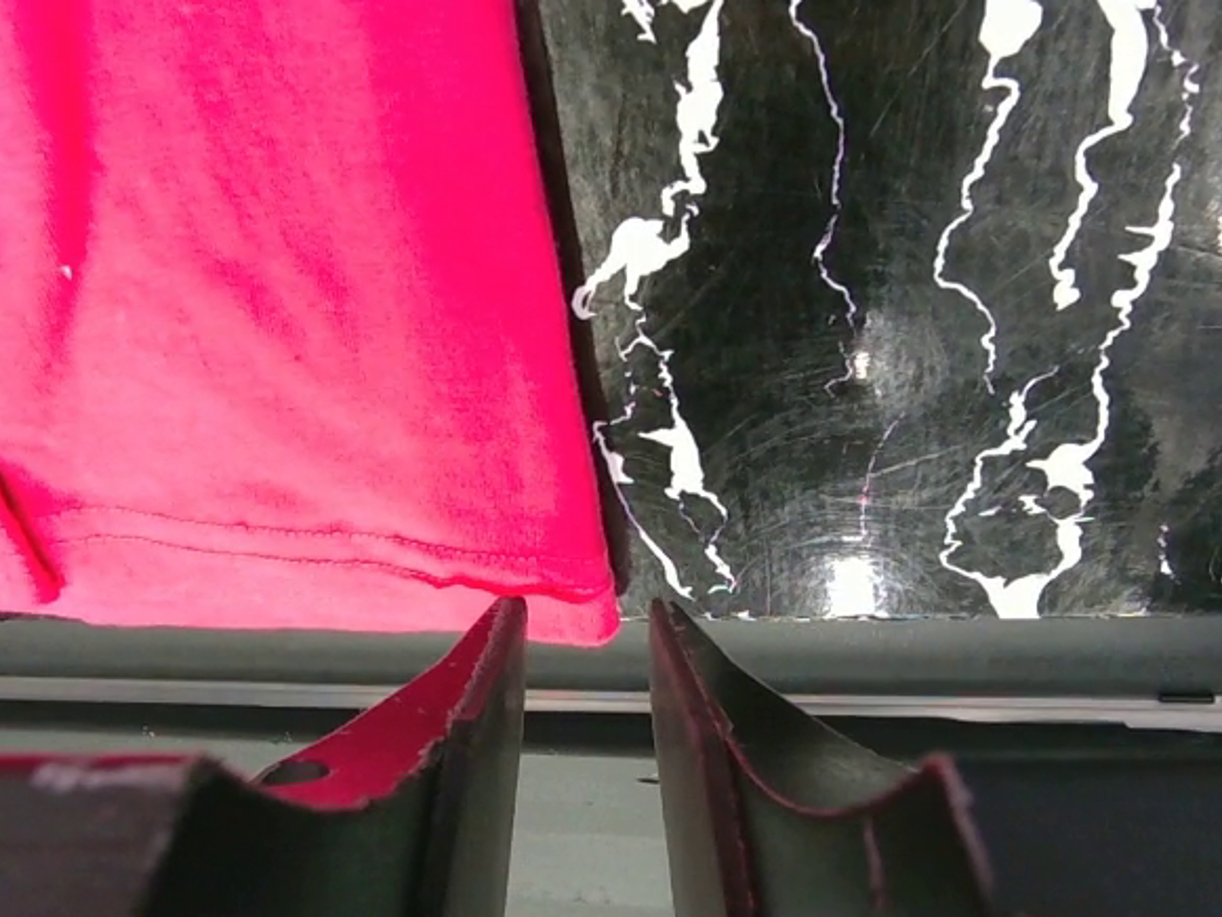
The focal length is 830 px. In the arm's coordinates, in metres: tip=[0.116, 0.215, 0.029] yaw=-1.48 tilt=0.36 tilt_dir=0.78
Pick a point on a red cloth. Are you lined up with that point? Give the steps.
Red cloth: pixel (242, 367)
Spot straight below the gripper: (604, 568)
Error right in the image ≈ -0.069 m
Error up in the image ≈ 0.037 m
Image right, in the arm's axes = (cos(yaw), sin(yaw)) = (cos(-1.48), sin(-1.48)) = (0.091, -0.996)
Image up, in the arm's axes = (-sin(yaw), cos(yaw)) = (0.996, 0.091)
Move = error right × image right + error up × image up = -0.069 × (0.091, -0.996) + 0.037 × (0.996, 0.091) = (0.031, 0.072) m
Target = tip + move = (0.116, 0.215) + (0.031, 0.072) = (0.147, 0.287) m
Length of the move = √(0.031² + 0.072²) = 0.078 m
Lined up (within 0.02 m)? 0.078 ≥ 0.02, so no
